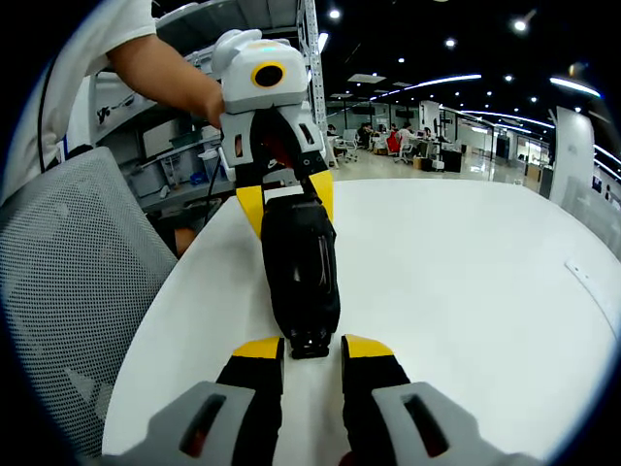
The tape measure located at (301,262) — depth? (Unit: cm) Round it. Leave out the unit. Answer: 12
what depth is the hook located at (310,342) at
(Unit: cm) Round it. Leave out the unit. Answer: 11
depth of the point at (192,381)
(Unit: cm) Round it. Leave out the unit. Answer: 10
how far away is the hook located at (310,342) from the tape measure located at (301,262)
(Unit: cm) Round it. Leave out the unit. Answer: 5
